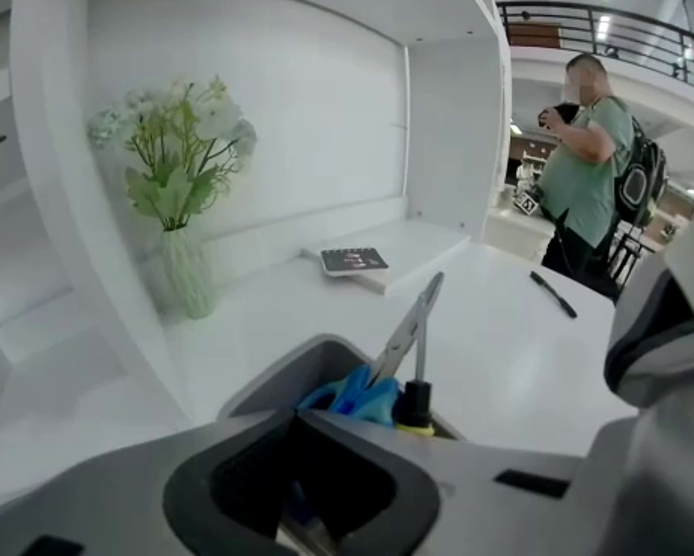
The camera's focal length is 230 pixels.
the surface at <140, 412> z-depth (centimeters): 13.8
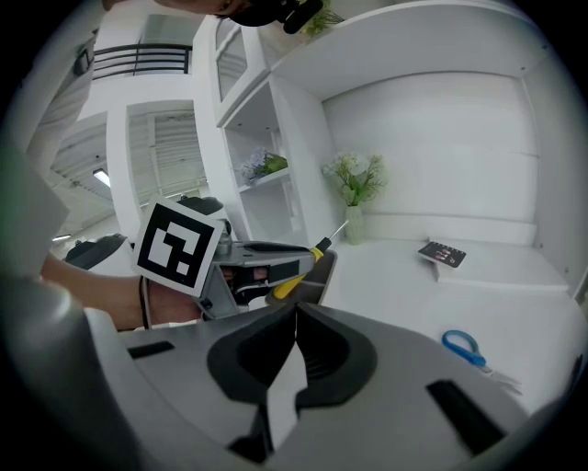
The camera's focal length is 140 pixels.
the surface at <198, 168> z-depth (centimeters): 315.9
